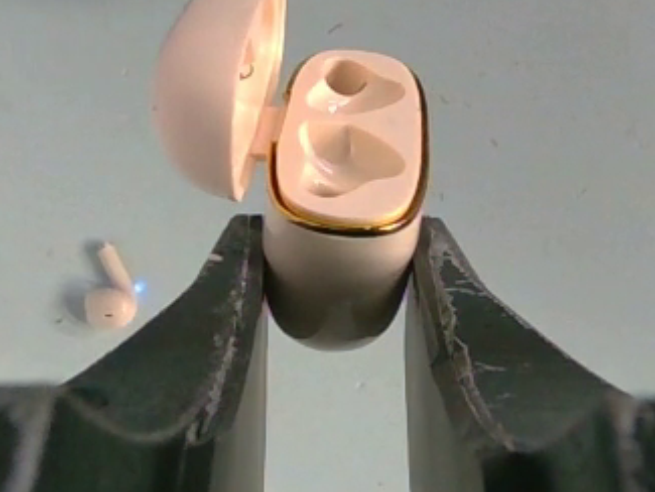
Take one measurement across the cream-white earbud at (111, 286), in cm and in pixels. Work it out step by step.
True size: about 2.7 cm
Edges: (108, 327), (115, 251)
Apparent size = sqrt((115 - 108)^2 + (327 - 251)^2) = 76 px
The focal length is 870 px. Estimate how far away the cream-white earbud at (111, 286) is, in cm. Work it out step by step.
Distance = focal length * true size / apparent size = 870 * 2.7 / 76 = 30.9 cm
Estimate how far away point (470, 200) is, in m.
0.368
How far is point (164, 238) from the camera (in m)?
0.330
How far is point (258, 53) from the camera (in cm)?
12.1
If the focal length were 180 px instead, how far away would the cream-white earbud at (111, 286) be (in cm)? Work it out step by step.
Distance = focal length * true size / apparent size = 180 * 2.7 / 76 = 6.4 cm
